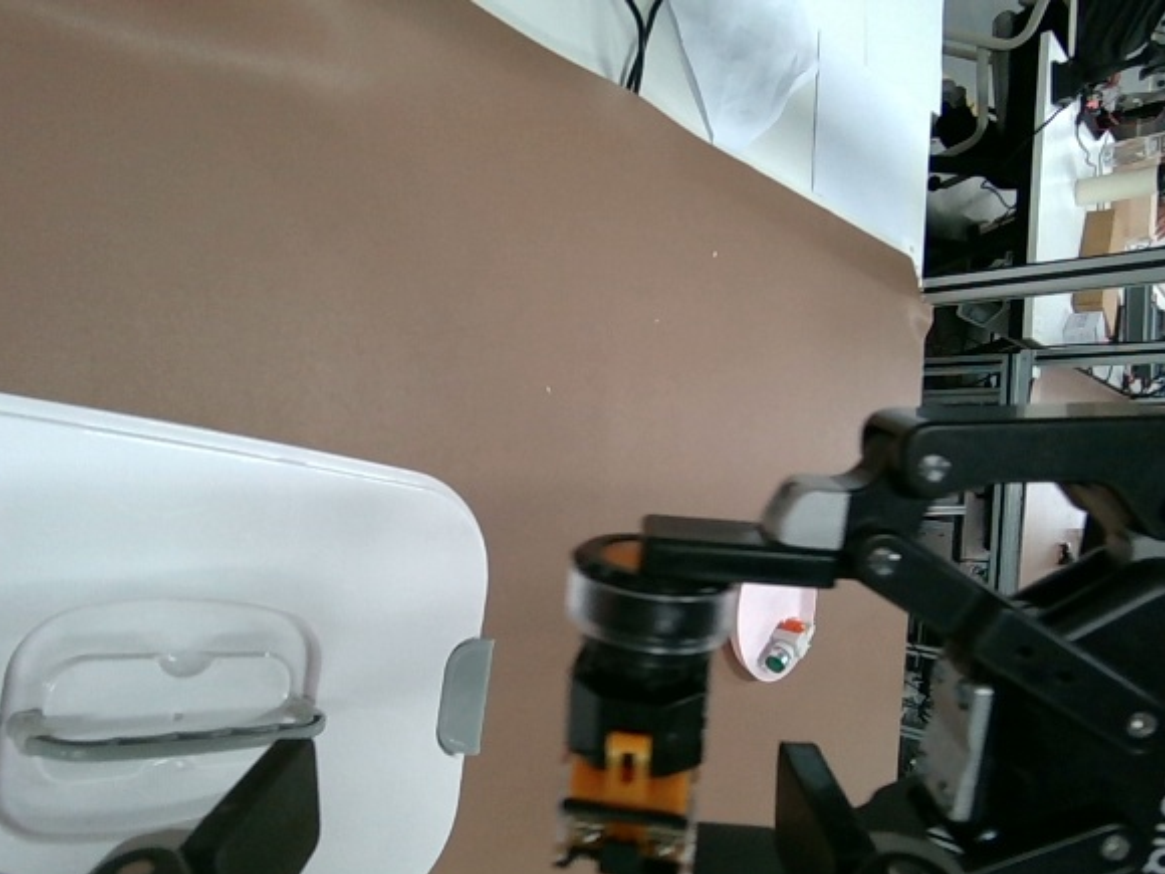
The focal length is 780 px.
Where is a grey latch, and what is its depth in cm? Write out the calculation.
Location: (464, 684)
Opposite edges: (455, 753), (471, 639)
Size in the image = sqrt((471 - 455)^2 + (753 - 639)^2) = 115 px
Physical size ≈ 6.2 cm
Depth = focal length * physical size / size in the image = 780 * 6.2 / 115 = 42.1 cm
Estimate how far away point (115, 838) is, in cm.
30.9
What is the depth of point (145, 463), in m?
0.312
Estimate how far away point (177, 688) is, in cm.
32.4
